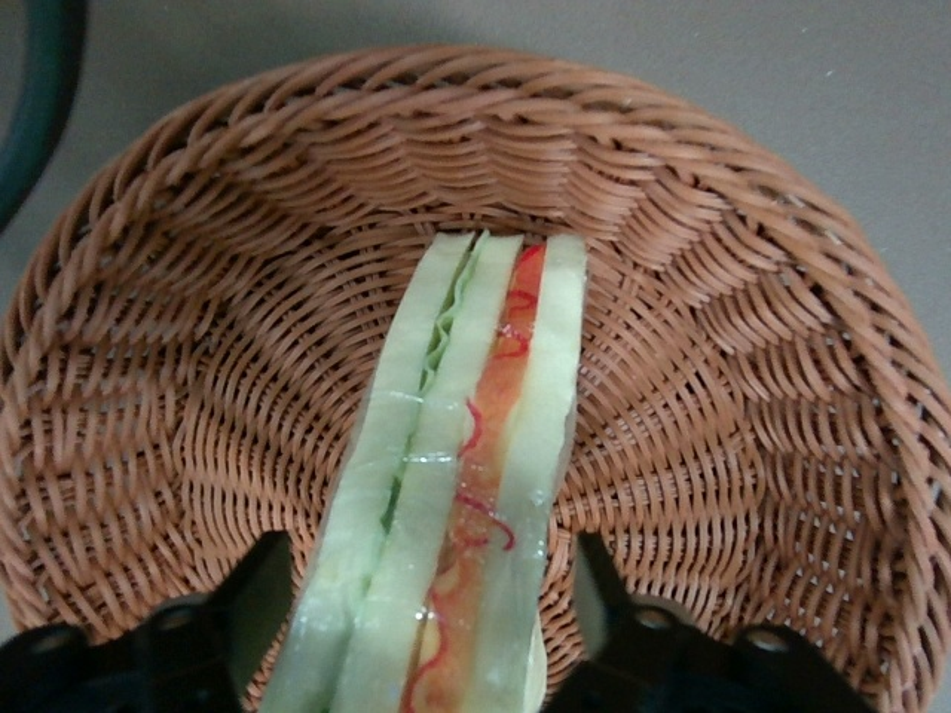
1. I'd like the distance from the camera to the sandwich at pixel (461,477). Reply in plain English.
Along the camera's viewing axis, the sandwich at pixel (461,477) is 12.7 cm out.
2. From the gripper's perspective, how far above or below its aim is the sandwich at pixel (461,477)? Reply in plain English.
For the arm to point straight at the sandwich at pixel (461,477), its up/down shift in the gripper's own frame is 3.3 cm up.
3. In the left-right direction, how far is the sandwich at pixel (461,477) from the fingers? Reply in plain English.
To be in line with the sandwich at pixel (461,477), the fingertips should slide 0.8 cm to the right.
